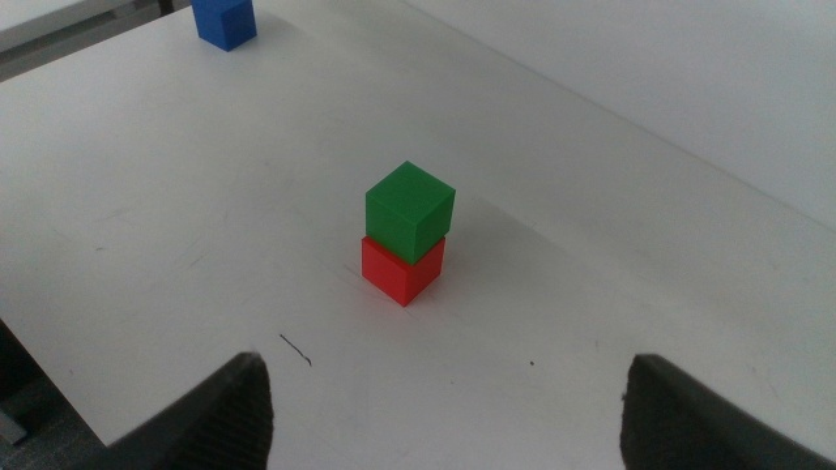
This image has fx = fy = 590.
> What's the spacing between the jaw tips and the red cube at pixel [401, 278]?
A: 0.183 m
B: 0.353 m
B
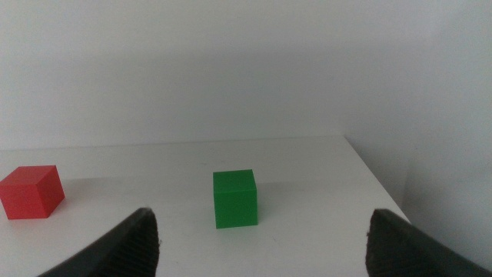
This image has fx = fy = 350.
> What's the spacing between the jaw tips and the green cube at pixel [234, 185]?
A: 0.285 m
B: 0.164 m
A
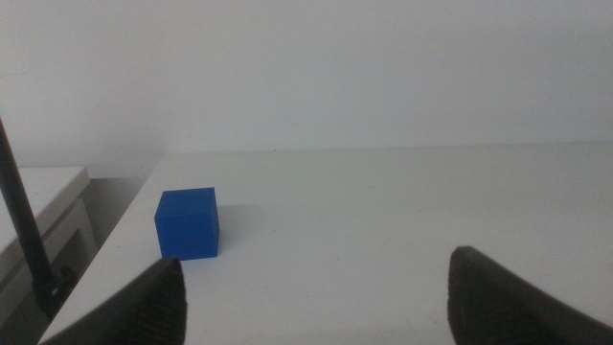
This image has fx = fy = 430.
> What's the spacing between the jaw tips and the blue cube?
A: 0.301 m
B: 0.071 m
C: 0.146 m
A
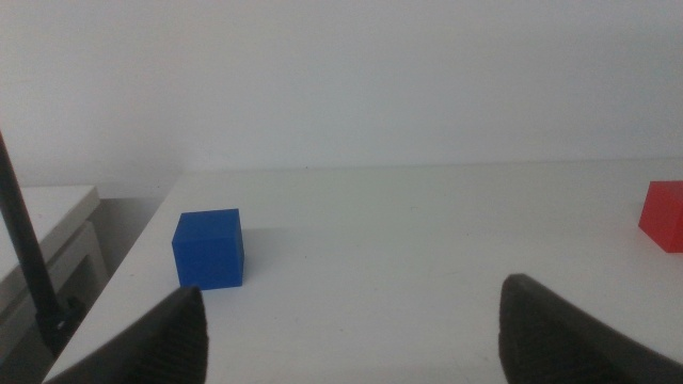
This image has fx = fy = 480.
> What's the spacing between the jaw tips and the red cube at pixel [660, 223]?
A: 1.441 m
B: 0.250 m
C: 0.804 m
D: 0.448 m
D
